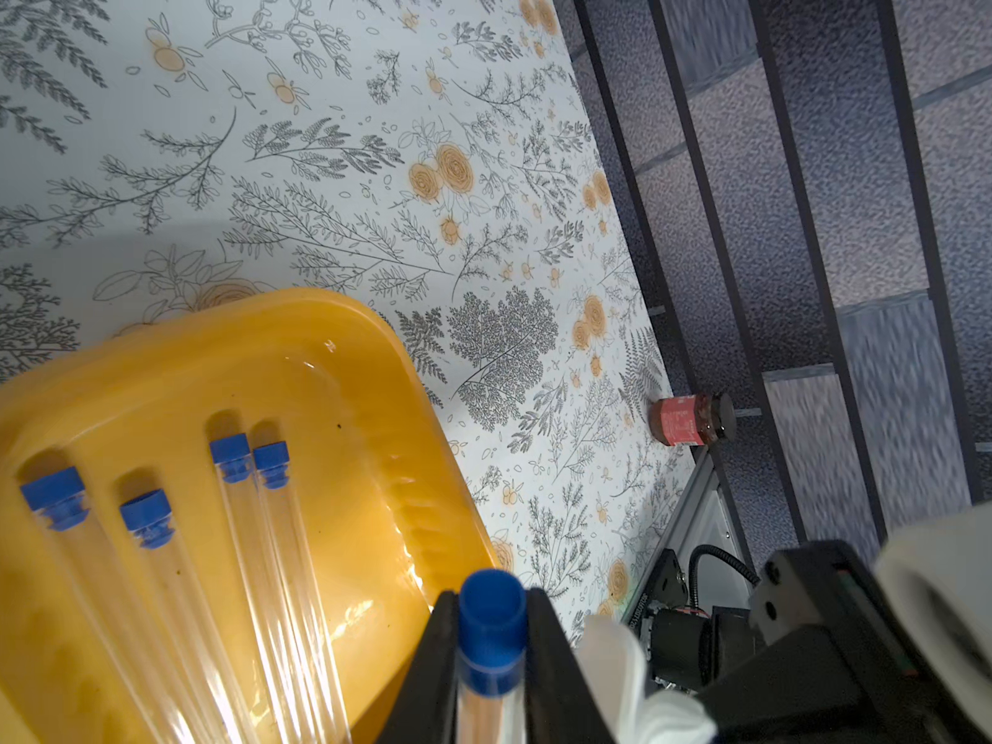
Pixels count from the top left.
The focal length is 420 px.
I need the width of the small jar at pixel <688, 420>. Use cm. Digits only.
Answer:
5.5
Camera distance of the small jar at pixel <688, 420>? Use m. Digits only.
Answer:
0.488
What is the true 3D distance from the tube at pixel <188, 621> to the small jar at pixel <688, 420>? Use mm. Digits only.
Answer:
479
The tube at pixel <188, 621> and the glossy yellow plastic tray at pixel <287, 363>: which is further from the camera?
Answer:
glossy yellow plastic tray
